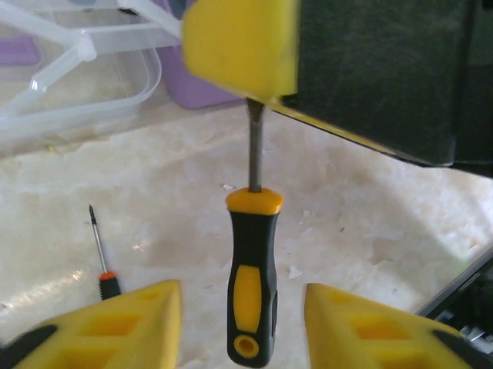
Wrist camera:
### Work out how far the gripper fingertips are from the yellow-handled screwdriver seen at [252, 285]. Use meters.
0.005 m

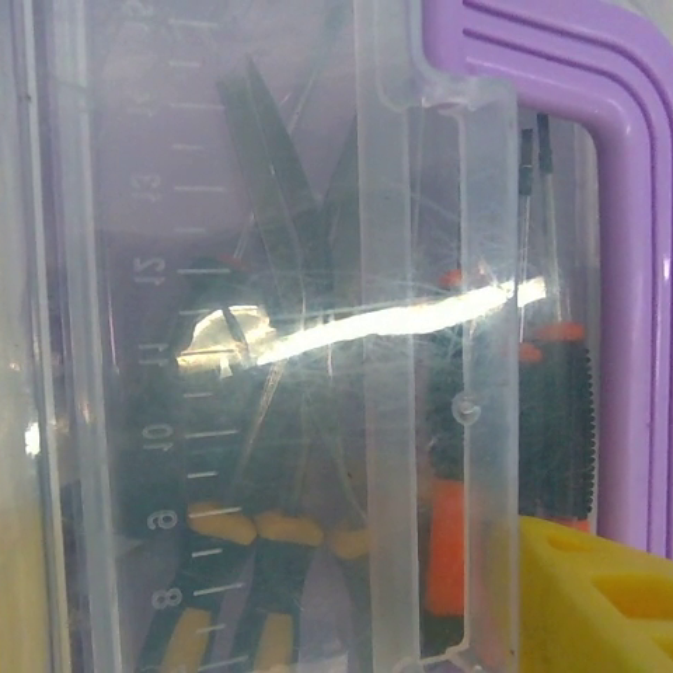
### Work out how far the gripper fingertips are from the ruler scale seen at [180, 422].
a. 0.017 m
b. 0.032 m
b.

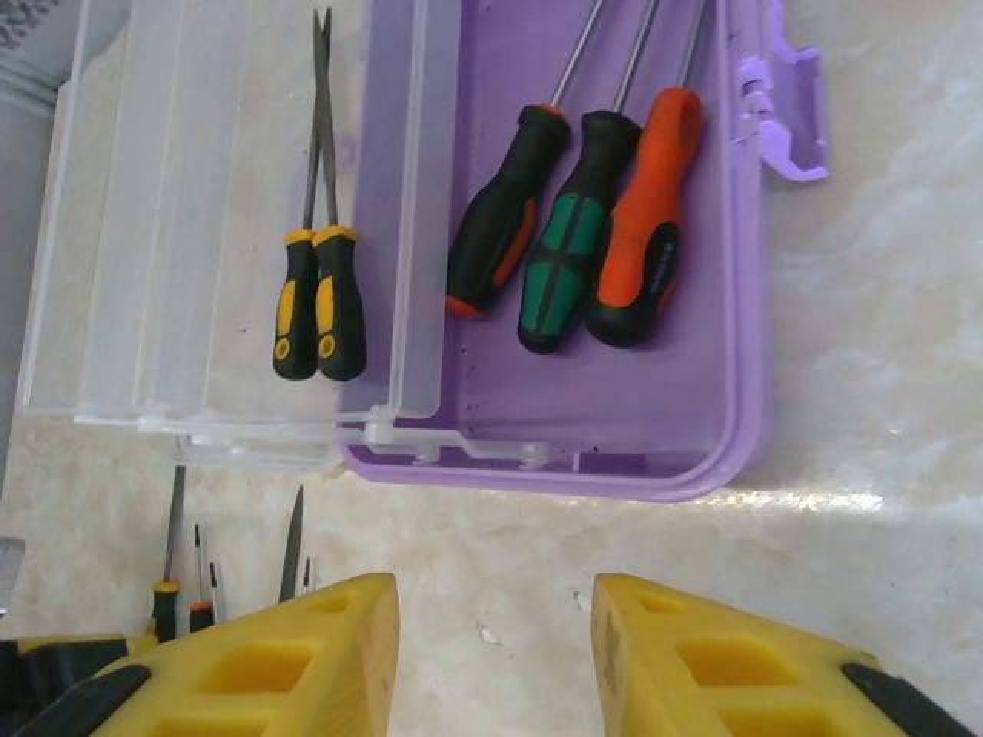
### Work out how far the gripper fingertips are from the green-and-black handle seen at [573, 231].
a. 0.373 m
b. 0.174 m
b.

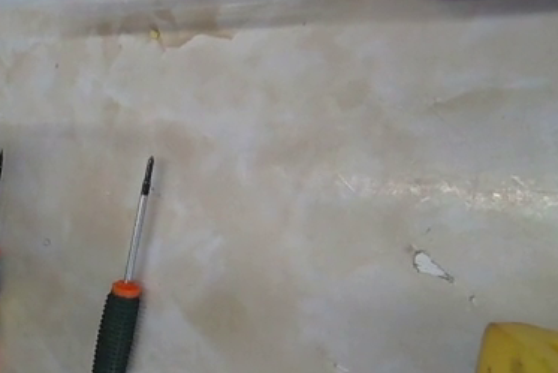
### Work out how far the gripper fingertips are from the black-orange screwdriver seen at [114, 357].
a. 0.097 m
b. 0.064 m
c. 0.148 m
c.

